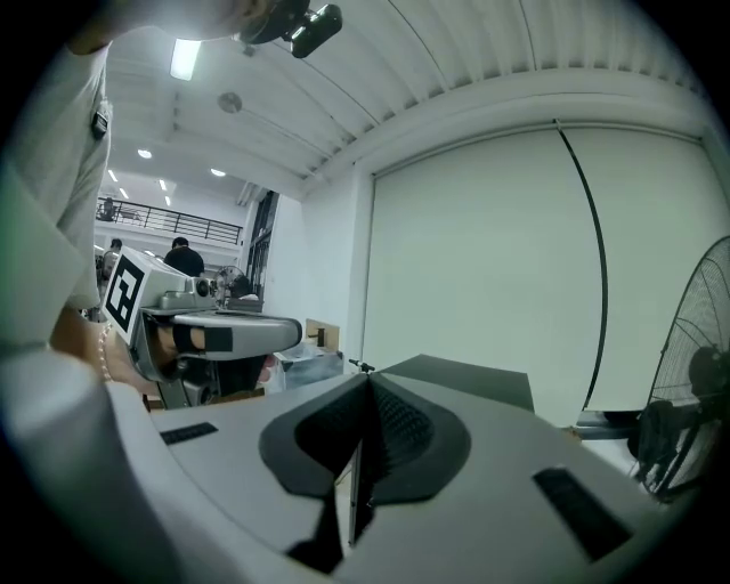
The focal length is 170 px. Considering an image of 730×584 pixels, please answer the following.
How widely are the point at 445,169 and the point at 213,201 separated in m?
8.082

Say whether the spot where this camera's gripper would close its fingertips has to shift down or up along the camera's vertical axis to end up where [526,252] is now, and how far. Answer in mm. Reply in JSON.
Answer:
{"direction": "up", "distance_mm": 269}

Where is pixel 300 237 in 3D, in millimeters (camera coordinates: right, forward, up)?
(-879, 2174, 691)

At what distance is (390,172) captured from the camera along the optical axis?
148.5 cm

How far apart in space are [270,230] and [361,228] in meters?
3.441

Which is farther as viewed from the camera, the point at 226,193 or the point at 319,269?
the point at 226,193

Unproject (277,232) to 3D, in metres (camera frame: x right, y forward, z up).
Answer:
(-1.576, 2.797, 1.022)

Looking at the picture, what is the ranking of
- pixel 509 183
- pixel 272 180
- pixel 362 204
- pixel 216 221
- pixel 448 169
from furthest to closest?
pixel 216 221
pixel 272 180
pixel 362 204
pixel 448 169
pixel 509 183

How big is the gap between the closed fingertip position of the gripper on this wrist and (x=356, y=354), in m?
1.538

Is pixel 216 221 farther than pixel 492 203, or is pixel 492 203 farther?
pixel 216 221

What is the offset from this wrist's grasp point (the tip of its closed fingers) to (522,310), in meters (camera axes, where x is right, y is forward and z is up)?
(0.901, 0.684, -0.068)

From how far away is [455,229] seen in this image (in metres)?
1.088

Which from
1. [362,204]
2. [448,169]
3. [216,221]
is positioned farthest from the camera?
[216,221]

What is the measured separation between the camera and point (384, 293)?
145.5 cm

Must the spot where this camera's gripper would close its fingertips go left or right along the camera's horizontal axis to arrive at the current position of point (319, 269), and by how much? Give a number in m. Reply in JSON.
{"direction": "left", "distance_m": 0.490}

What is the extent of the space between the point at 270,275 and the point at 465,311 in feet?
9.663

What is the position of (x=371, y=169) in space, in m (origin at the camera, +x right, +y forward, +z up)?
(0.047, 1.540, 1.212)

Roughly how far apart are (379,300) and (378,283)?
15.1cm

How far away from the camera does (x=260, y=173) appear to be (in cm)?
175.5

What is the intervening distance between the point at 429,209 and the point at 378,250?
55.9 cm

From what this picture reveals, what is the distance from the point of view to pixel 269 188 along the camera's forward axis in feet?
6.419

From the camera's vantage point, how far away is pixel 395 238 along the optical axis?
142.1 cm

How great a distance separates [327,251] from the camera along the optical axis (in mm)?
1737

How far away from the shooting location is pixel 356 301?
153.9 centimetres

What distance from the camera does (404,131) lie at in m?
1.131

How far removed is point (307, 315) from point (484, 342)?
170.7cm

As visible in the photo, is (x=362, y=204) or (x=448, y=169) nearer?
(x=448, y=169)
